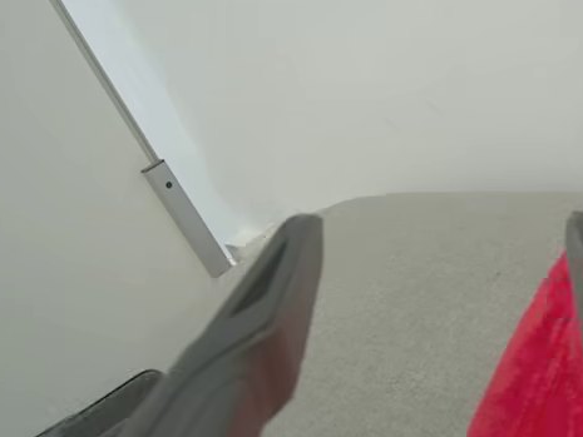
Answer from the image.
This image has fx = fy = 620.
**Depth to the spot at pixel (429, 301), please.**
0.334 metres

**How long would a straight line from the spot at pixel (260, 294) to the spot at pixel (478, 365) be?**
0.207 metres

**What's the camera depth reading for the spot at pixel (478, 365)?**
0.271 metres

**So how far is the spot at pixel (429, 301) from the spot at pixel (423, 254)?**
0.055 metres

